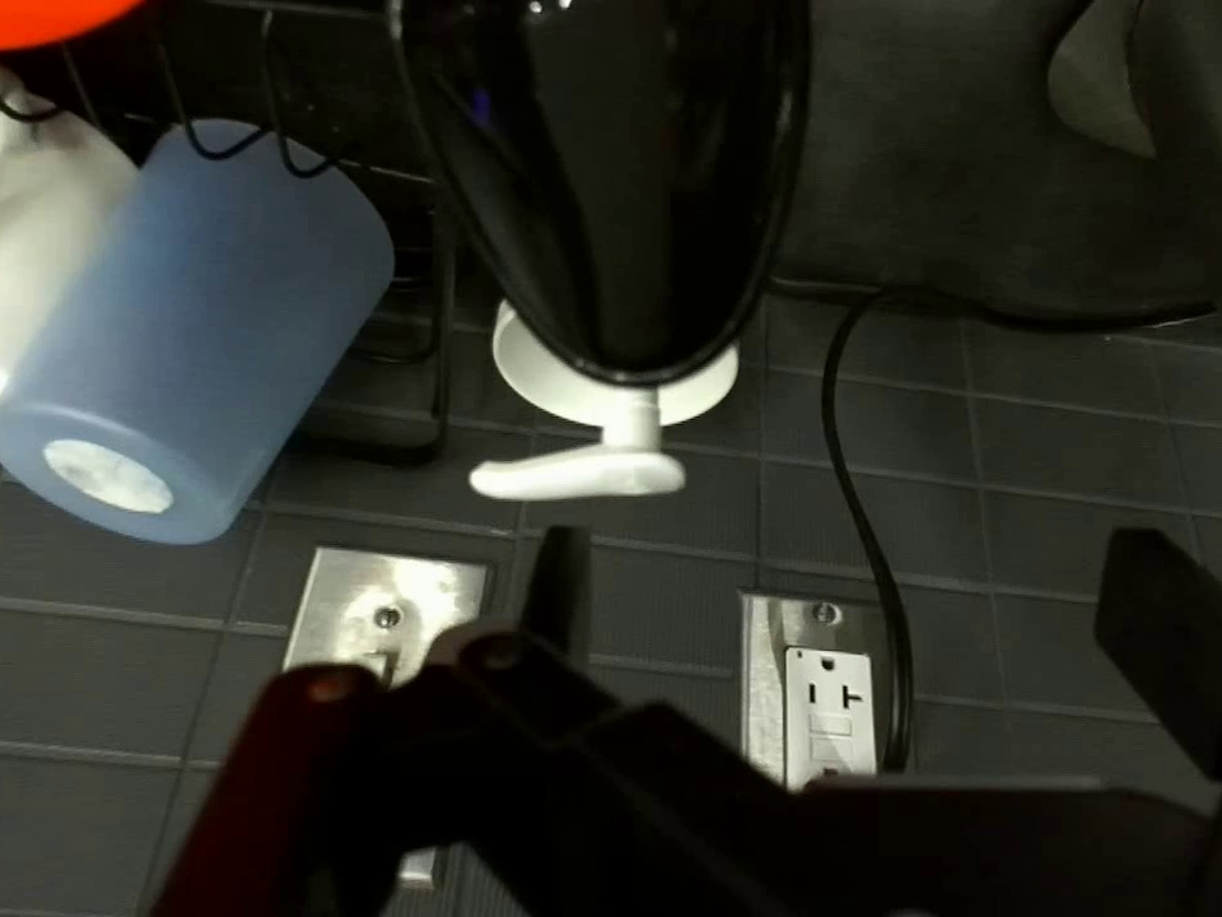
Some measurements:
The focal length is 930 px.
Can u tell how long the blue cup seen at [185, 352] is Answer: My estimate is 12.6 centimetres.
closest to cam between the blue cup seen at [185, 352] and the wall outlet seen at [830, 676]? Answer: The blue cup is closer to the camera.
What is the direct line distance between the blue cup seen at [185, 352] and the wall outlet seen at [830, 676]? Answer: Close to 24.9 centimetres.
